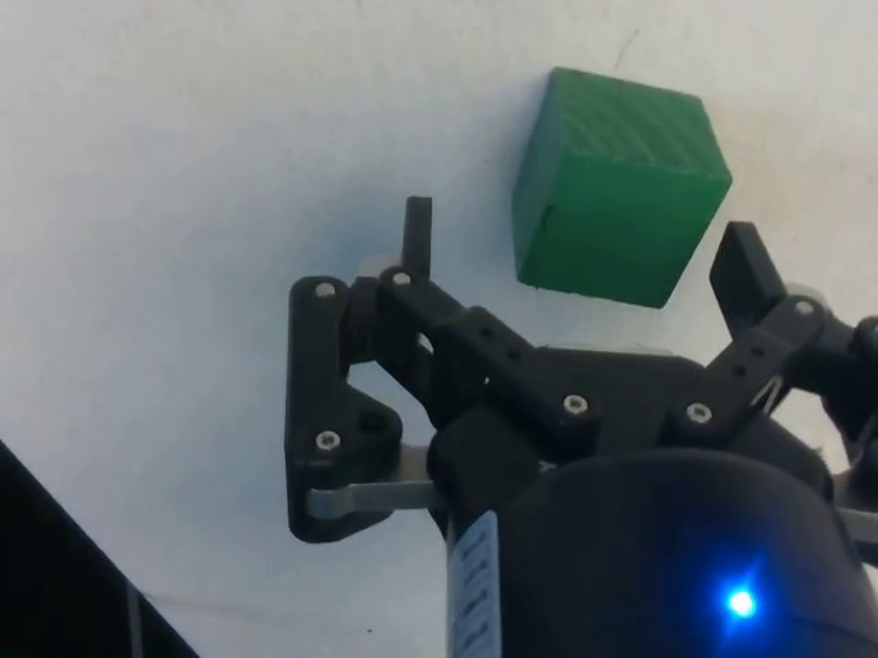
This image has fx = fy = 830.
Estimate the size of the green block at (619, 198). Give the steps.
Actual size ≈ 6.8 cm
Edges: (599, 297), (644, 85)
Size in pixels = √((644 − 599)² + (297 − 85)²) = 217 px
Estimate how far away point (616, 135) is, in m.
0.240
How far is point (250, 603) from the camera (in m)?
0.498
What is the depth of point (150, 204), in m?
0.302
